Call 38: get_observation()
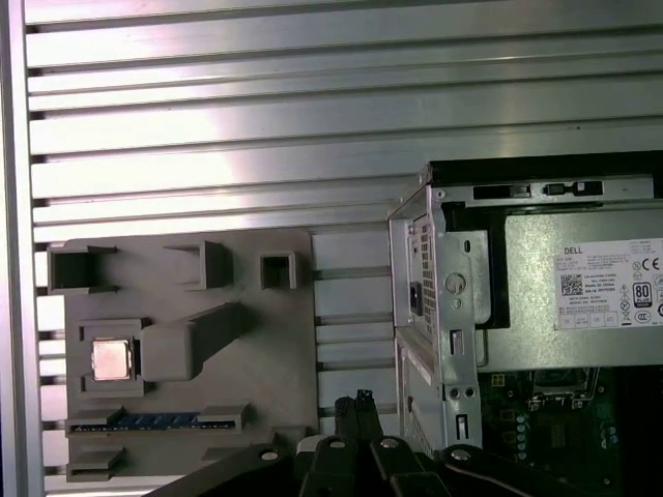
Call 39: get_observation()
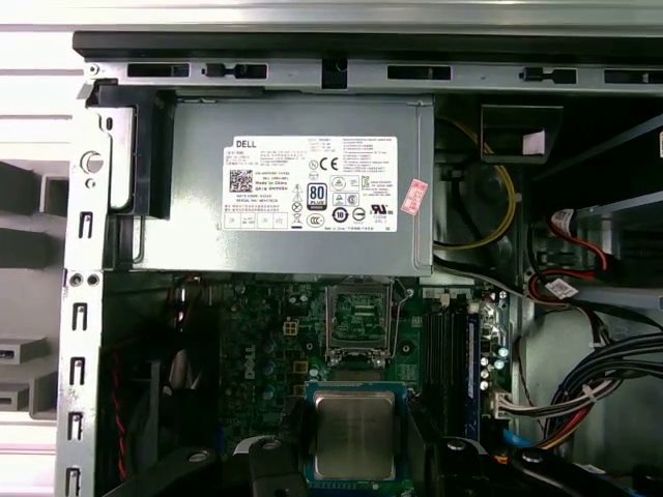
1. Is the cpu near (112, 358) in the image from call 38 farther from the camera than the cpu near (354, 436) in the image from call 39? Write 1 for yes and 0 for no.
1
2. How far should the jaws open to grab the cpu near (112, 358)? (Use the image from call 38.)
Approx. 33 mm.
